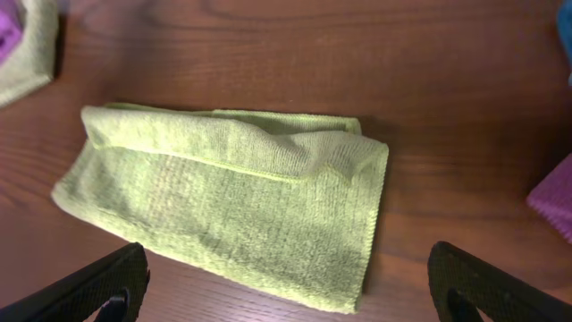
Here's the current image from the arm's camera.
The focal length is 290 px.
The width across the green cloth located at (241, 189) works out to 13 cm.
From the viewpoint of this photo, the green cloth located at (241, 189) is 24 cm away.
